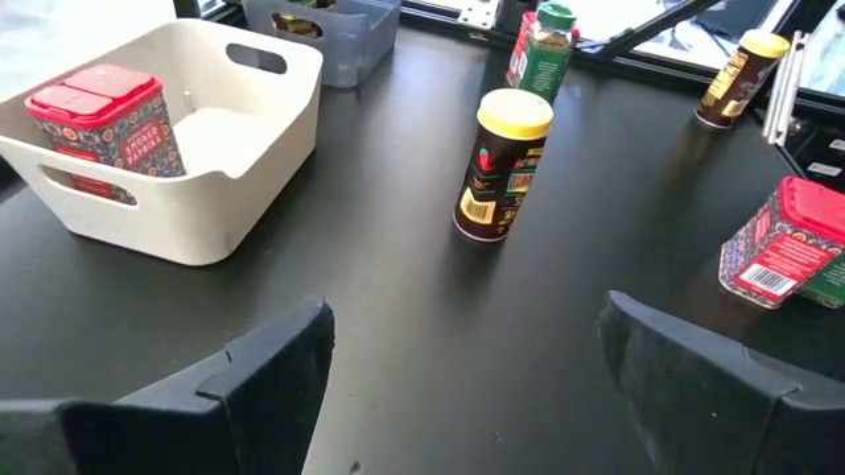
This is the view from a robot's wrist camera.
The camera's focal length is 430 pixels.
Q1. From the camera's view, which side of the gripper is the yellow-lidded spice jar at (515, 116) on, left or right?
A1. right

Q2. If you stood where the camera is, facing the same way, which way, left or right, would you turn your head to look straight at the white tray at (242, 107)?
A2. left

